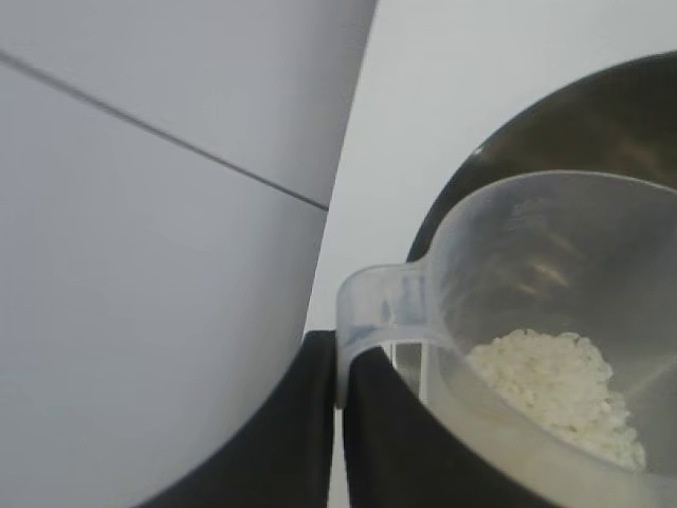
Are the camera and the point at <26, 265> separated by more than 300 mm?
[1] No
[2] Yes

2

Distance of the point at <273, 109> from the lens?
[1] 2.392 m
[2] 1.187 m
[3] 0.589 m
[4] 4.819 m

3

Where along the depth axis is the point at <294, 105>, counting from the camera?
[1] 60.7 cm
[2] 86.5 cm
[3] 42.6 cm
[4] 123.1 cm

1

